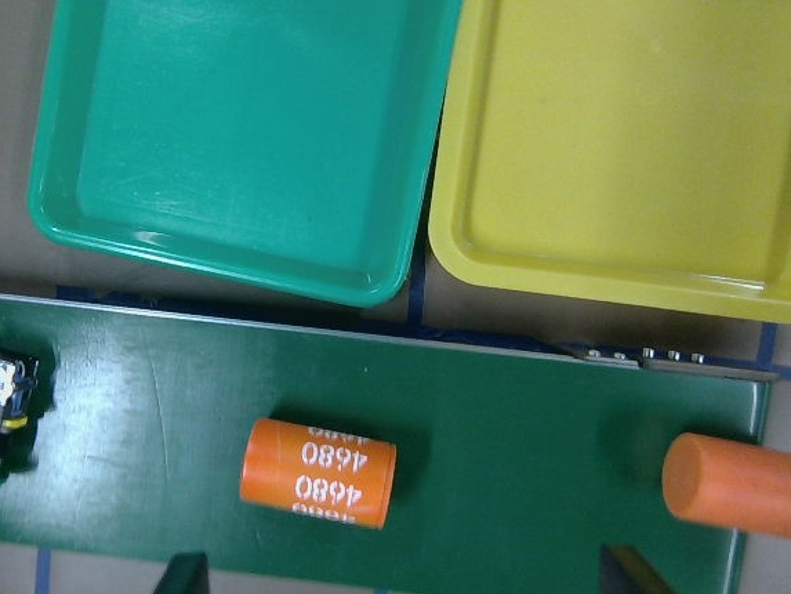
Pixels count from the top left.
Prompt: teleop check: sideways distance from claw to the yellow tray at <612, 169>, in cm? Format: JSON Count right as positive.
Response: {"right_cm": 15.6}

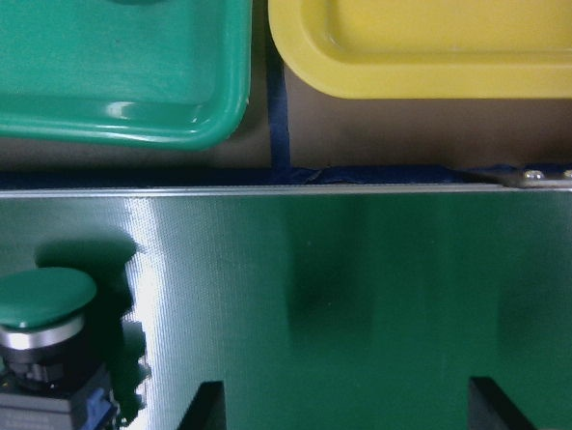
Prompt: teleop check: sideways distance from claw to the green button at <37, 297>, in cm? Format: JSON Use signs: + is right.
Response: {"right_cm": -11.1}

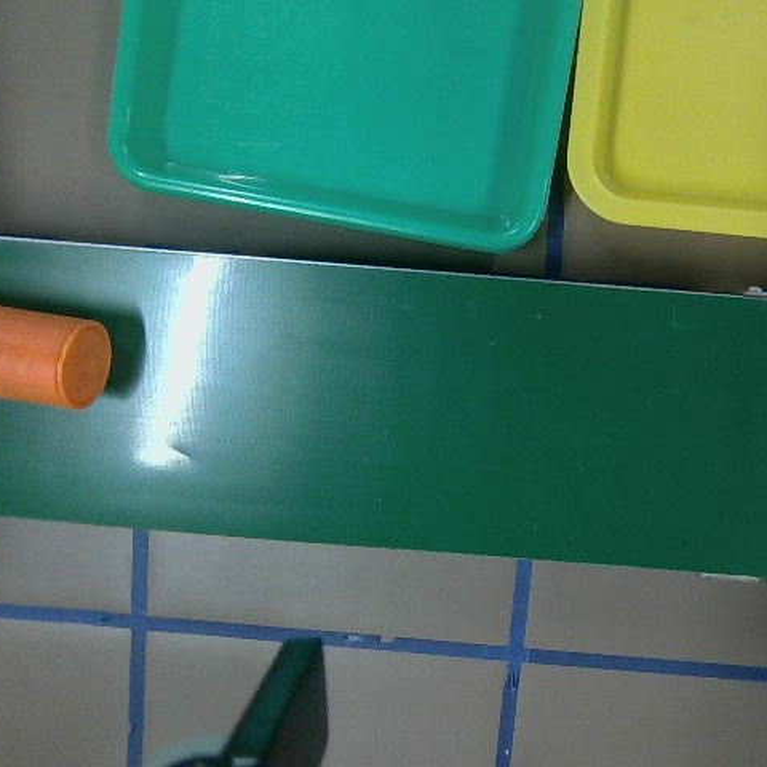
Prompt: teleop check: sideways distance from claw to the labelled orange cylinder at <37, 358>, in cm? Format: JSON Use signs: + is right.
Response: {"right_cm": -23.4}

